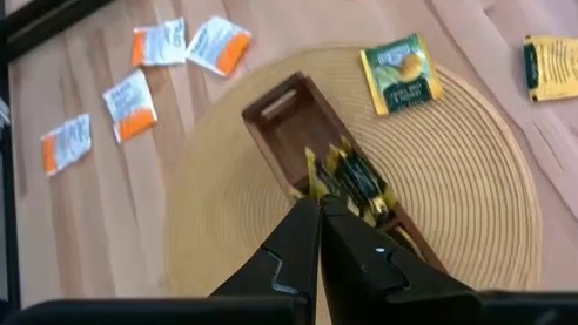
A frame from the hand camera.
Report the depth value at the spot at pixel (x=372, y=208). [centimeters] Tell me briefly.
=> The range from the camera to the spot at pixel (x=372, y=208) is 29 centimeters.
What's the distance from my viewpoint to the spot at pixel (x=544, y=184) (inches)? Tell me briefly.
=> The depth of the spot at pixel (x=544, y=184) is 13 inches.
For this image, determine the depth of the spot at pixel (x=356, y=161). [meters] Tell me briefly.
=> The spot at pixel (x=356, y=161) is at a depth of 0.31 meters.
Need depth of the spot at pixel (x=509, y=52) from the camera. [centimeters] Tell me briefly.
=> Along the camera's viewing axis, the spot at pixel (x=509, y=52) is 36 centimeters out.
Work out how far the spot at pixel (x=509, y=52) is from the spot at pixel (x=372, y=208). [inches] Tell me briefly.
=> Going straight from the spot at pixel (x=509, y=52) to the spot at pixel (x=372, y=208) covers 9 inches.
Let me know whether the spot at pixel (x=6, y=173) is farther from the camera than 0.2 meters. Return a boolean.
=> true
